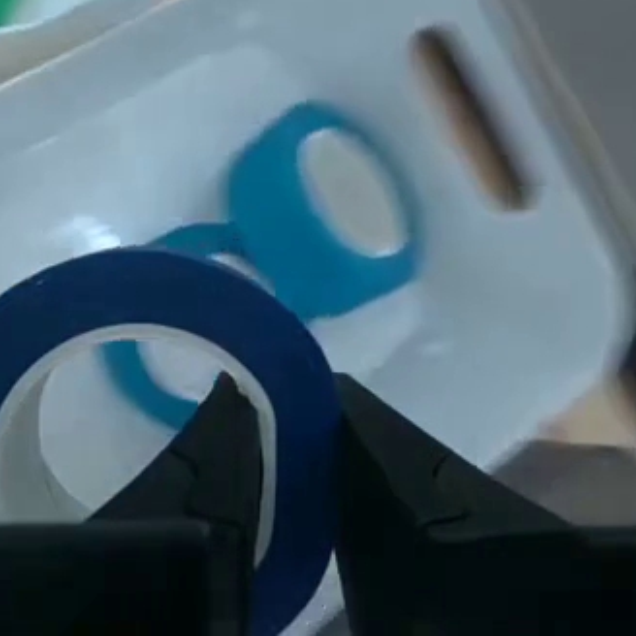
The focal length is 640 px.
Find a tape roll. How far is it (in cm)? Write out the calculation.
Position in the image: (330, 278)
Edge pixels: (274, 124), (371, 299)
Size in pixels = √((371 - 274)² + (299 - 124)²) = 200 px
Real size ≈ 5.6 cm
Depth = focal length · real size / size in pixels = 640 · 5.6 / 200 = 17.9 cm
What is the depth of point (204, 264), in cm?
8.6
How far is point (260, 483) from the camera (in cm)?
8.2
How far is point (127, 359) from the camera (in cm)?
17.4
